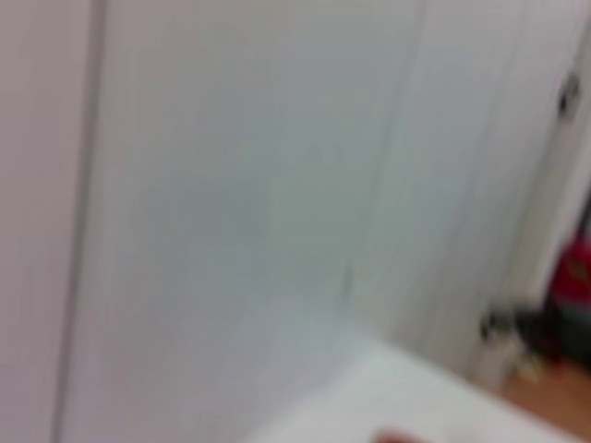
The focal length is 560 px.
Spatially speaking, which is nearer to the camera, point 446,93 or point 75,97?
point 75,97

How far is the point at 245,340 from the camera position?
59.1 cm

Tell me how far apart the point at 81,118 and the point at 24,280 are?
10.7 centimetres

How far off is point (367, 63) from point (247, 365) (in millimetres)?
344

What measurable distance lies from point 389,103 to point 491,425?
20.64 inches

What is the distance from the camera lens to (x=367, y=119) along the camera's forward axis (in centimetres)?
61.8

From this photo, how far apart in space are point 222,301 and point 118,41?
266mm

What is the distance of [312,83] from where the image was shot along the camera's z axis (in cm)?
51.0

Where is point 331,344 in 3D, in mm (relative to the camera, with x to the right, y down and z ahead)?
(58, 168, 781)

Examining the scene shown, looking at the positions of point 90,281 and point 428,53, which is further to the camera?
point 428,53

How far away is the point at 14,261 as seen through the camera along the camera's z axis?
0.343m

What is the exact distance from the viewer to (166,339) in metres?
0.486

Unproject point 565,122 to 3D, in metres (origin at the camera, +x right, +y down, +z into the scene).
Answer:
(0.638, -0.235, 1.313)

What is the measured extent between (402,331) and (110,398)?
2.153ft

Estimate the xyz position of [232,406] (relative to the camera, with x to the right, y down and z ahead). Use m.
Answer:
(-0.062, 0.199, 0.615)

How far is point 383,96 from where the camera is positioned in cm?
62.2

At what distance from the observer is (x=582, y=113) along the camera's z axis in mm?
1283

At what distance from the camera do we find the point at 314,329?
28.28 inches

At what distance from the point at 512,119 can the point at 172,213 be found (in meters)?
0.822

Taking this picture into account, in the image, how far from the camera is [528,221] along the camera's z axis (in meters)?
1.413

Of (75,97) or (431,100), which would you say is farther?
(431,100)

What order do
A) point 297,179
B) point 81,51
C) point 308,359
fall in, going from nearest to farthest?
1. point 81,51
2. point 297,179
3. point 308,359

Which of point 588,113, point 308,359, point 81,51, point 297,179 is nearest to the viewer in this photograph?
point 81,51
